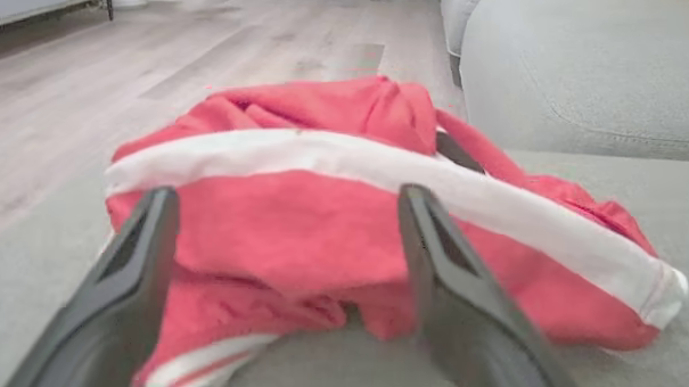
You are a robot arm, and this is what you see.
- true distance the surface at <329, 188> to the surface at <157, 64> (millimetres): 2033
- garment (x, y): <354, 227>
